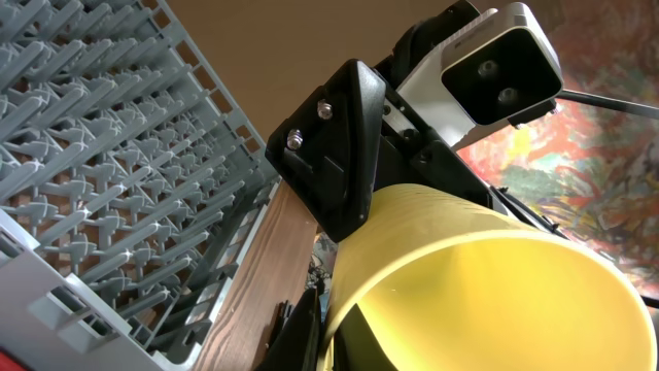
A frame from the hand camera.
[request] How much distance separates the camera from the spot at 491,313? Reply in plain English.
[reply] The spot at 491,313 sits 4.5 inches from the camera.
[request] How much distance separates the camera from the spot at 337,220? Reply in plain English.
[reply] The spot at 337,220 sits 4.6 inches from the camera.
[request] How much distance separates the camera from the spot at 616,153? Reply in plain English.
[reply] The spot at 616,153 sits 96.5 inches from the camera.
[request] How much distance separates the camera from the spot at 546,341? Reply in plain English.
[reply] The spot at 546,341 sits 3.9 inches from the camera.
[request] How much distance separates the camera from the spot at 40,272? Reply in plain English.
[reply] The spot at 40,272 sits 9.6 inches from the camera.
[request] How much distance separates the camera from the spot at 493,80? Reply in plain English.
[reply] The spot at 493,80 sits 6.5 inches from the camera.
